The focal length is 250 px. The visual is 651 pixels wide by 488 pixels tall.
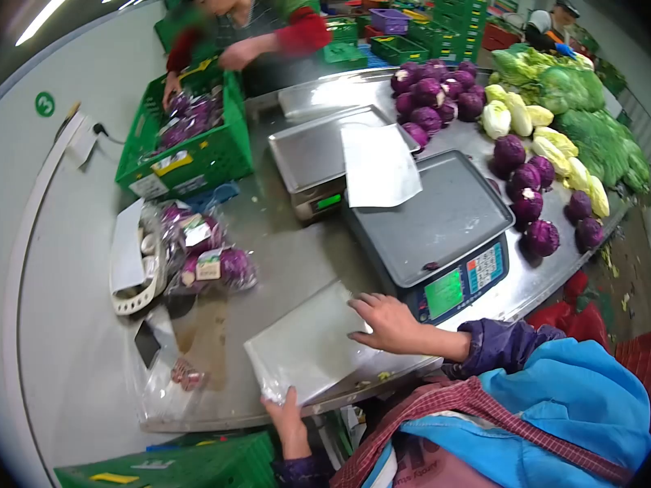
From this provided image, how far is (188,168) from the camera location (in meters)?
0.607

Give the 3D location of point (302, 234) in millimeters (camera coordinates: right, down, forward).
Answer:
(-57, -23, 615)

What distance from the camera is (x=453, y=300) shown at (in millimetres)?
473

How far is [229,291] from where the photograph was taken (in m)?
0.522

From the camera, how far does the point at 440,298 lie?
466 mm

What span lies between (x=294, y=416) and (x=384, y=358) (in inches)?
8.59

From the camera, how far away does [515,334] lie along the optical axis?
25.2 centimetres

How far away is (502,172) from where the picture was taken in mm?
657

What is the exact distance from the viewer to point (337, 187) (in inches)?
23.04

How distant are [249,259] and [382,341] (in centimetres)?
37.5

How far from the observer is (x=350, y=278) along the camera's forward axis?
55.1cm

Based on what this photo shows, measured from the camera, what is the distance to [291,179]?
54.9 centimetres

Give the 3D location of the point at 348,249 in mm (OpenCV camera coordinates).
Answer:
(54, 14, 590)

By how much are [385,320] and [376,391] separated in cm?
21.5

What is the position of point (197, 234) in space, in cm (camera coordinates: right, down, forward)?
(-29.7, -2.3, 53.1)

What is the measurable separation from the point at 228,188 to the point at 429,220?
545mm

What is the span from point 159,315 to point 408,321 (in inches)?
23.88
